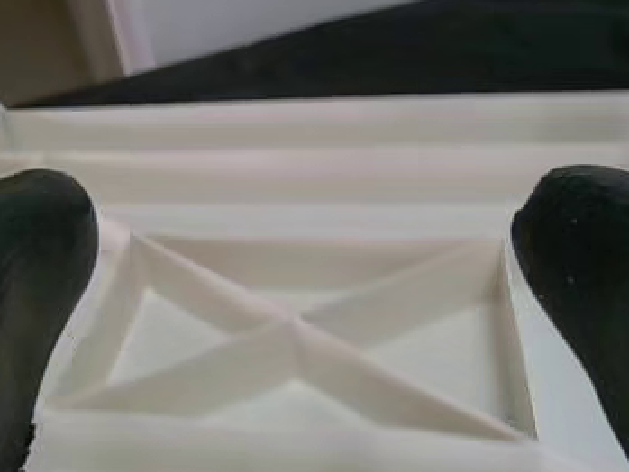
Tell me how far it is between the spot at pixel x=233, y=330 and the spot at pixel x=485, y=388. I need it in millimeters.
95
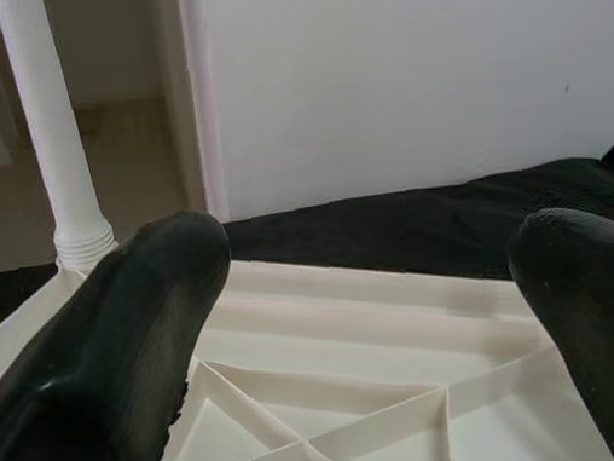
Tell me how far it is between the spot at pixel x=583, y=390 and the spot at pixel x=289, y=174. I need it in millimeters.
510
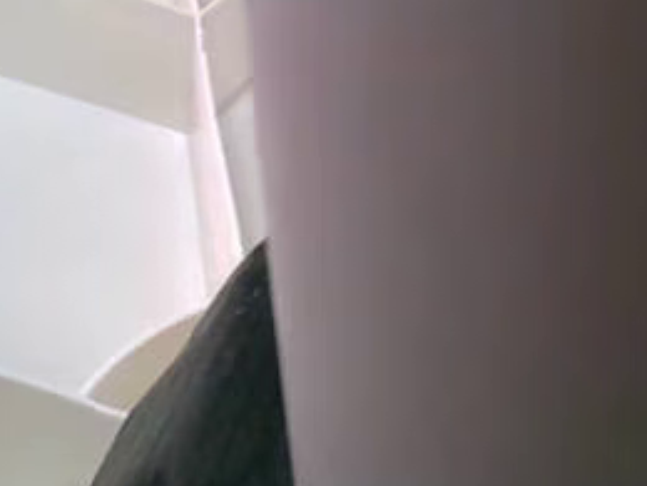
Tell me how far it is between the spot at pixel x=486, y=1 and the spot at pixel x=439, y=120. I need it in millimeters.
7
